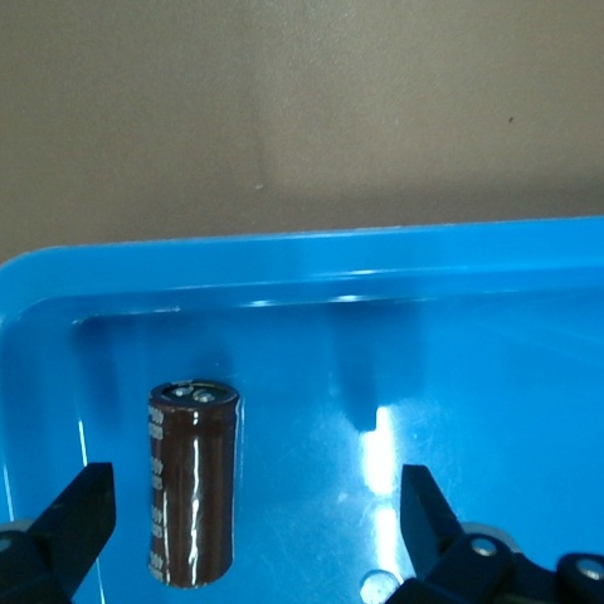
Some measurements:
tool tip to the capacitor at x=193, y=483, in tool frame 19mm to the left, then 8mm up, then 12mm back
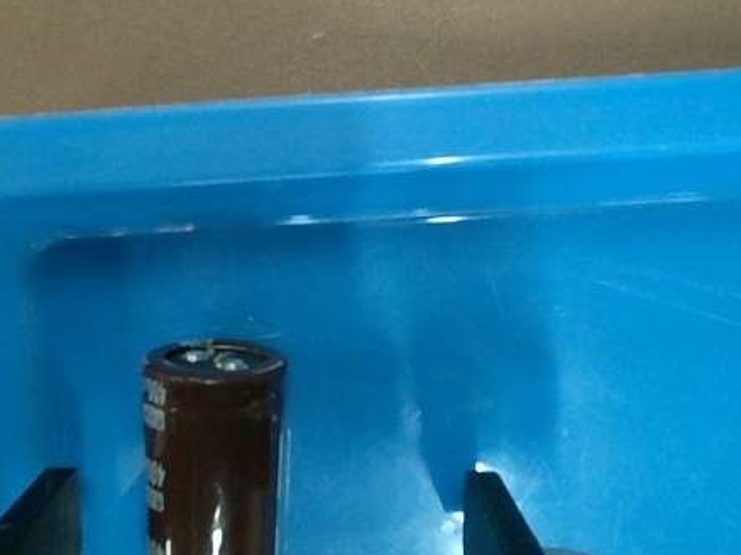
tool tip to the capacitor at x=208, y=498, in tool frame 10mm to the left, then 19mm up, then 36mm back
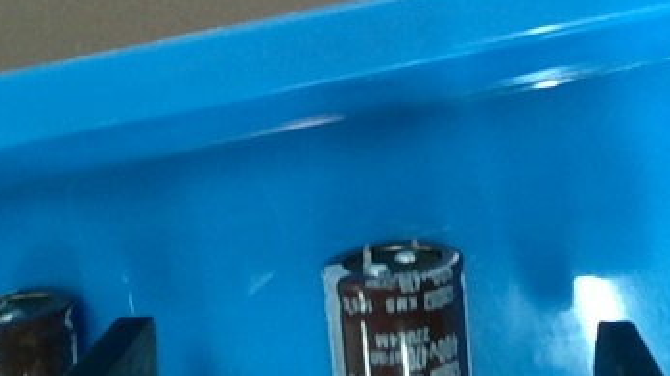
tool tip to the tray at x=379, y=64, in tool frame 2mm to the right, then 67mm up, then 16mm back
